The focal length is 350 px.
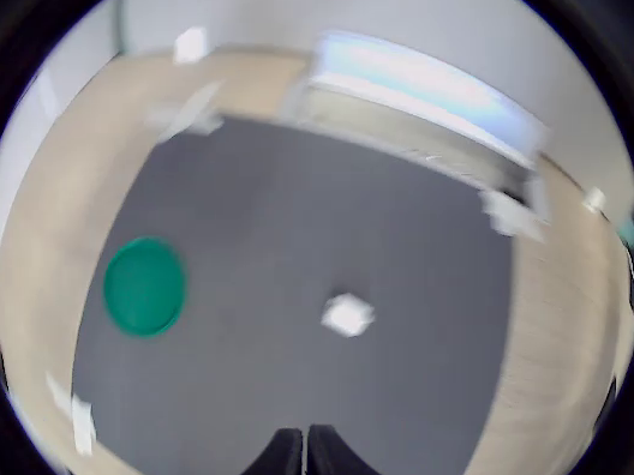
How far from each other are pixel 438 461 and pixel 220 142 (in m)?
0.369

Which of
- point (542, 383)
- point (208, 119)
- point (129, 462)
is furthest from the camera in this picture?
point (208, 119)

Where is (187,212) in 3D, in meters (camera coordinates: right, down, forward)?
(-0.113, -0.023, 0.281)

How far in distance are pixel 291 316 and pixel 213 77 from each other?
0.315 meters

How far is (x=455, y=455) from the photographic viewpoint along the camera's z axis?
20.8 cm

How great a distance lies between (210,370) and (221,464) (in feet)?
0.283

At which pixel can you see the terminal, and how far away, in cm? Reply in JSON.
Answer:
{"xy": [347, 314], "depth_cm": 24.6}

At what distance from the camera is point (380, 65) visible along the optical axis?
33.6 centimetres

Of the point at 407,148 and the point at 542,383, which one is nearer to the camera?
the point at 542,383

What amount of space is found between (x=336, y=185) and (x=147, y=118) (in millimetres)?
249

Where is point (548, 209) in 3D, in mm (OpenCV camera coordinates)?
(301, -44, 327)

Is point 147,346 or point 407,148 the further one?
point 407,148

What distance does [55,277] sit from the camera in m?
0.242

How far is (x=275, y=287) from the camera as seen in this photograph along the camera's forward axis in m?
0.260

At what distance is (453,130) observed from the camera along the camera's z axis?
375 millimetres

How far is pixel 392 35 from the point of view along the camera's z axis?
0.301 meters

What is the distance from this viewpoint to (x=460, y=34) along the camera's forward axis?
252 millimetres

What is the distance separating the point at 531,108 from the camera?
0.967 ft
